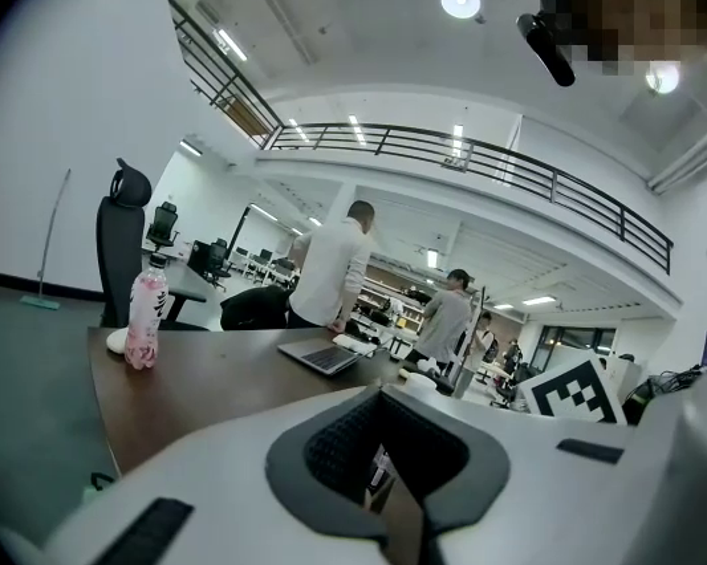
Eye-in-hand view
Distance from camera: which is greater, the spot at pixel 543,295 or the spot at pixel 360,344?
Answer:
The spot at pixel 543,295.
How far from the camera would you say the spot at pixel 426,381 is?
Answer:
0.56 m.
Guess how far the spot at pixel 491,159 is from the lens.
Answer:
2.18 m.
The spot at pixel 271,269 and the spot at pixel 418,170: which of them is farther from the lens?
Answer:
The spot at pixel 271,269.
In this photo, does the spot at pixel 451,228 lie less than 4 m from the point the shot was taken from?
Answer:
Yes.
